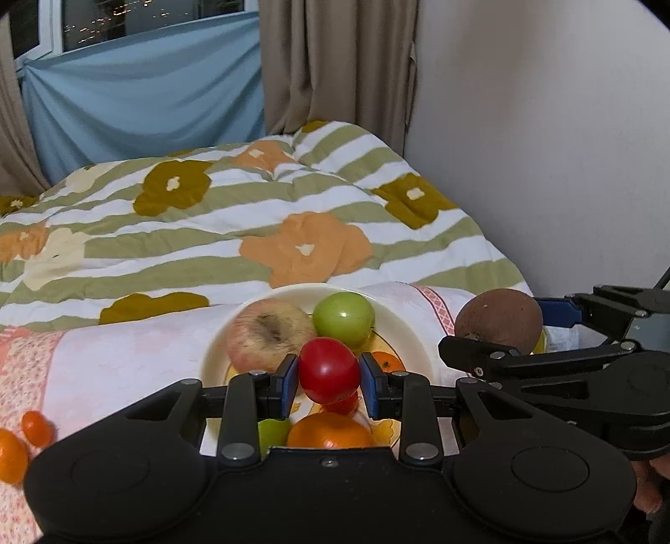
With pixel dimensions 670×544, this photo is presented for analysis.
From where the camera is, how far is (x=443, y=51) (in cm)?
85.1

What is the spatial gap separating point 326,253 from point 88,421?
53.9cm

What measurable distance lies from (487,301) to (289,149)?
1.077m

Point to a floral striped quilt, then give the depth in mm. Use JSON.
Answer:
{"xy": [251, 209], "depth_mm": 729}

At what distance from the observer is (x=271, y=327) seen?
0.229 metres

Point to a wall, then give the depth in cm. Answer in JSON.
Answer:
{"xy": [545, 147], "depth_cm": 64.0}

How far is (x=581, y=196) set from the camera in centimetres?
57.7

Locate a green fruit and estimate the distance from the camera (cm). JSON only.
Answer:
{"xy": [344, 316], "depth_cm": 26.1}

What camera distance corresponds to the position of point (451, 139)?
1.011 m

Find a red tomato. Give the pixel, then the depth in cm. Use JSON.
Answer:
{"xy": [329, 368], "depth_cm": 13.8}

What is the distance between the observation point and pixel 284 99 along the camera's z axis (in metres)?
1.032

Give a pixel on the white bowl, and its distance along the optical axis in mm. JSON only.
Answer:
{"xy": [413, 335], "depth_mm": 275}

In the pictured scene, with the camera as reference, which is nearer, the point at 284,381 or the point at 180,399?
the point at 180,399

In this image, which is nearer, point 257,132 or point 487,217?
point 487,217

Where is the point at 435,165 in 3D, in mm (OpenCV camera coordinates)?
(427, -515, 1151)

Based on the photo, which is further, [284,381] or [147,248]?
[147,248]

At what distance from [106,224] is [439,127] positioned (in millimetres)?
1201

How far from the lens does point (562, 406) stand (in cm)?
7.4

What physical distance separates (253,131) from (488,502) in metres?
1.509

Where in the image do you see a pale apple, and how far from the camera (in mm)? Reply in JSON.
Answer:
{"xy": [264, 335], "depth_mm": 224}

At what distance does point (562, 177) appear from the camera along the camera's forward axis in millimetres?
619

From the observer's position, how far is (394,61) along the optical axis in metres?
1.027

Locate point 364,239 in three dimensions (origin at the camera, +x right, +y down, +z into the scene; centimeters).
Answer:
(7.5, -11.6, 68.8)
